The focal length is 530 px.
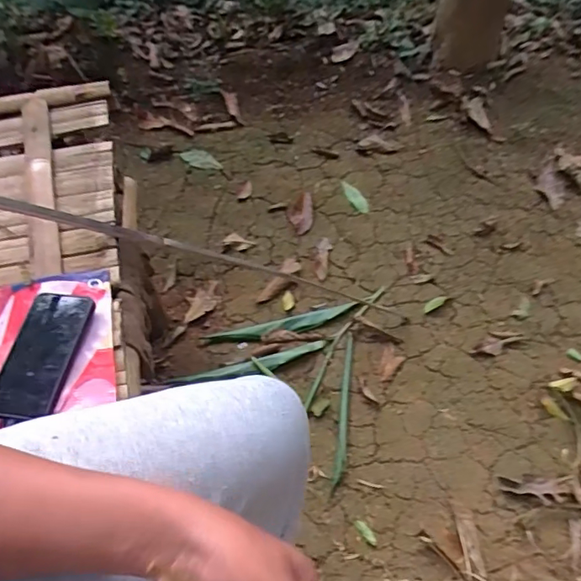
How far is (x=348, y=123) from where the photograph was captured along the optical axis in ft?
5.02

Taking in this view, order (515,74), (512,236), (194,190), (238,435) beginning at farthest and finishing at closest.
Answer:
(515,74) → (194,190) → (512,236) → (238,435)

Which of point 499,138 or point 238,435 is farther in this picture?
point 499,138

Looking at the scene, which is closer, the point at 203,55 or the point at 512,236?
the point at 512,236

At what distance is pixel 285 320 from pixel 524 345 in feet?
1.71

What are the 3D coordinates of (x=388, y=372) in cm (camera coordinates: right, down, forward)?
(20.8, 17.8, 109.4)

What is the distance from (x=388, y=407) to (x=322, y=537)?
0.959 feet

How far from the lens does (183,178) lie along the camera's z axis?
1.44 metres

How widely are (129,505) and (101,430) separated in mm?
125

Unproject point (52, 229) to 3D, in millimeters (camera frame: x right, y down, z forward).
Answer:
(-316, -74, 731)

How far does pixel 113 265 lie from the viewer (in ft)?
2.30

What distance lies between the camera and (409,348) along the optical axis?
1.13 metres

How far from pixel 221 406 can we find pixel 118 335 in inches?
9.71

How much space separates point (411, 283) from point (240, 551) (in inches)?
38.53

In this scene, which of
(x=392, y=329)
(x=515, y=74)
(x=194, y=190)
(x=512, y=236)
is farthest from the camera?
(x=515, y=74)

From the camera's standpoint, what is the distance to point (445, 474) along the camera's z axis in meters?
0.96

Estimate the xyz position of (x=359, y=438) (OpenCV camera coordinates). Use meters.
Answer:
(0.139, 0.299, 1.017)

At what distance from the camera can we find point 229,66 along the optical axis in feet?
5.41

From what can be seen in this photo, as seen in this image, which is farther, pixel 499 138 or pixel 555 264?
pixel 499 138

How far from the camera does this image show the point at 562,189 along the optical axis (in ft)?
4.46

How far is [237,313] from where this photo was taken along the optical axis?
1195mm

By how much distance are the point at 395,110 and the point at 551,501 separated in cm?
109.9

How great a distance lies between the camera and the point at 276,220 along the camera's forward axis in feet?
4.40
